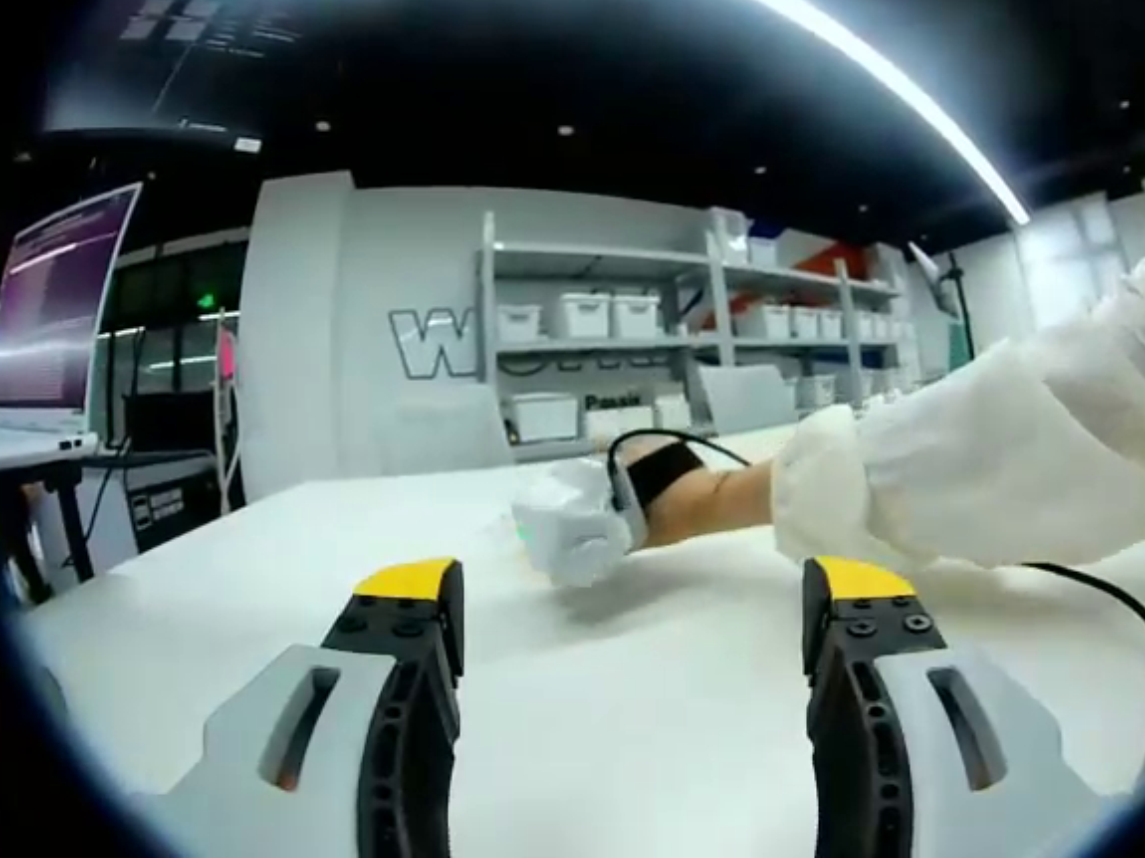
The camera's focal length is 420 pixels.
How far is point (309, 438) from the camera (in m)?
2.035
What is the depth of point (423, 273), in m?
2.647
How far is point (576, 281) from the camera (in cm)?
297.6
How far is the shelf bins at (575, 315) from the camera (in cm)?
239.6
